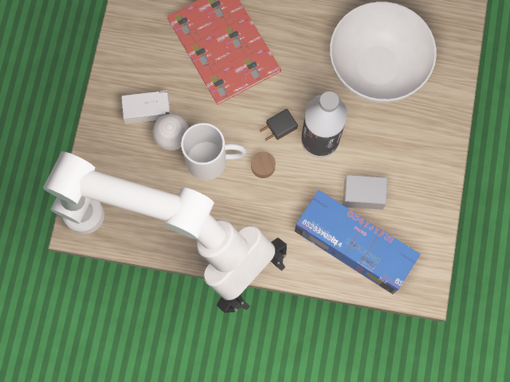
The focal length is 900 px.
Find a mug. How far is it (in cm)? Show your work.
Position in the image: (205, 150)
Edges: (186, 165), (223, 137)
Size in pixels = sqrt((223 - 186)^2 + (165 - 137)^2) = 46 px
True size: about 7.9 cm
Distance = focal length * true size / size in pixels = 900 * 7.9 / 46 = 154.6 cm
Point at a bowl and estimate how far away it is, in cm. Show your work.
Position in the image: (382, 52)
Edges: (345, 15), (419, 89)
Size in pixels = sqrt((419 - 345)^2 + (89 - 15)^2) = 105 px
True size: about 18.6 cm
Distance = focal length * true size / size in pixels = 900 * 18.6 / 105 = 159.4 cm
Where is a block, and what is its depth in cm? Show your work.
Position in the image: (365, 192)
Edges: (344, 190), (386, 193)
Size in pixels = sqrt((386 - 344)^2 + (193 - 190)^2) = 42 px
True size: about 7.3 cm
Distance = focal length * true size / size in pixels = 900 * 7.3 / 42 = 156.4 cm
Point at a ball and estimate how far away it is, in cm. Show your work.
Position in the image: (170, 131)
Edges: (162, 148), (175, 115)
Size in pixels = sqrt((175 - 162)^2 + (148 - 115)^2) = 35 px
True size: about 6.3 cm
Distance = focal length * true size / size in pixels = 900 * 6.3 / 35 = 162.0 cm
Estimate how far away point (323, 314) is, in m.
2.290
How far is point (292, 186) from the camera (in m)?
1.603
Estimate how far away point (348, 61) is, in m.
1.649
